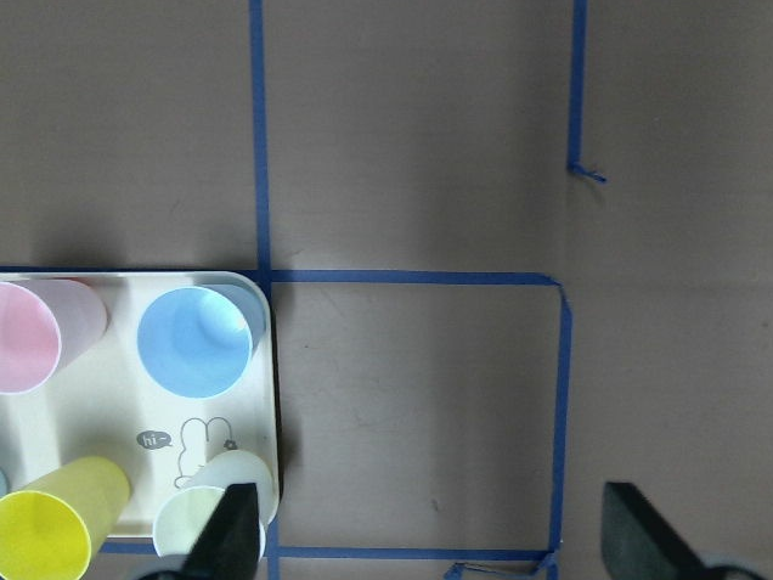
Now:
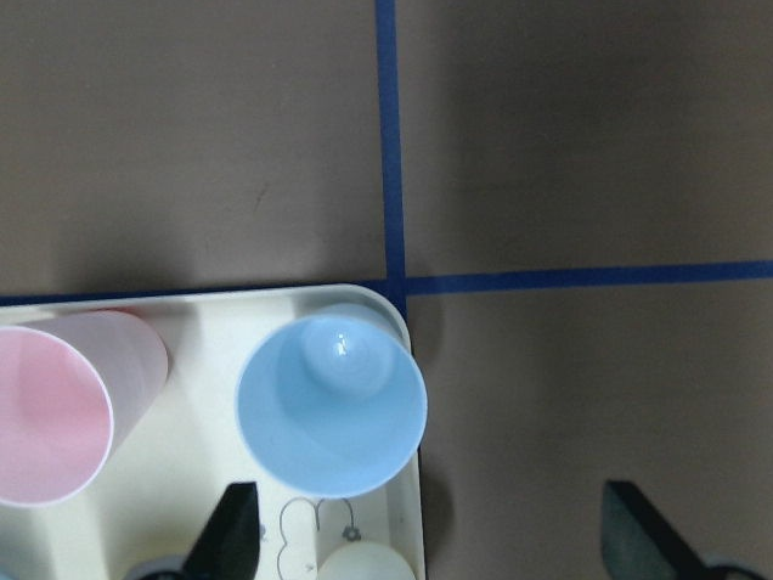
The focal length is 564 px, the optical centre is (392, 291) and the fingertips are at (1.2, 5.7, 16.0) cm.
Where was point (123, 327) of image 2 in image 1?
[75, 291]
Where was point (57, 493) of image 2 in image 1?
[20, 388]
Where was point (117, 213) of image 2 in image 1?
[76, 212]
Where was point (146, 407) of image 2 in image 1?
[88, 346]
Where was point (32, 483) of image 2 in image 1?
[7, 383]
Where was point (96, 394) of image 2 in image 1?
[56, 336]
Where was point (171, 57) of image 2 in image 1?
[114, 112]
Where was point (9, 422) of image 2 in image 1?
out of view
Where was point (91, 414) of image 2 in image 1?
[48, 345]
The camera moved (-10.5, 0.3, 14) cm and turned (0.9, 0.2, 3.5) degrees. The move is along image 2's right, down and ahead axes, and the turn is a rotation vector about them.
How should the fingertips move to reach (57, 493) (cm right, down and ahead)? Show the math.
Same point in image 1: (20, 388)
Lens distortion: small
Without the rotation = (20, 388) rotated by (-0.9, -0.2, -3.5) degrees = (23, 420)
Shift in y = 420 - 493 = -73 px
Pixels from centre = 420 - 291 = 129 px
Depth = (focal length × move down - pixels from centre × move ahead) / shift = (564 × 0.3 - 129 × 14) / (-73) = (169.2 - 1806) / (-73) = -1636.8 / (-73) = 22.4 cm
Right of the camera = (x - centre x) × depth / focal length = (57 - 392) × 22.4 / 564 = -13.3 cm
Down from the camera = (y - centre y) × depth / focal length = (493 - 291) × 22.4 / 564 = 8.0 cm
From the fingertips = (right, down, depth) - fingertips = (-13.3, 8.0, 22.4) - (1.2, 5.7, 16.0) = (-14.5, 2.3, 6.4) cm
Would the fingertips close on that exact spot? no
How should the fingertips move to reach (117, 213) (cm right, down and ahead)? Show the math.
Same point in image 1: (76, 212)
Lens distortion: small
Without the rotation = (76, 212) rotated by (-0.9, -0.2, -3.5) degrees = (70, 240)
Shift in x = 70 - 117 = -47 px
Pixels from centre = 70 - 392 = -322 px
Depth = (focal length × move right - pixels from centre × move ahead) / shift = (564 × (-10.5) - (-322) × 14) / (-47) = (-5922 - (-4508)) / (-47) = -1414 / (-47) = 30.1 cm
Right of the camera = (x - centre x) × depth / focal length = (117 - 392) × 30.1 / 564 = -14.7 cm
Down from the camera = (y - centre y) × depth / focal length = (213 - 291) × 30.1 / 564 = -4.2 cm
From the fingertips = (right, down, depth) - fingertips = (-14.7, -4.2, 30.1) - (1.2, 5.7, 16.0) = (-15.9, -9.9, 14.1) cm
Would the fingertips close on that exact spot? no
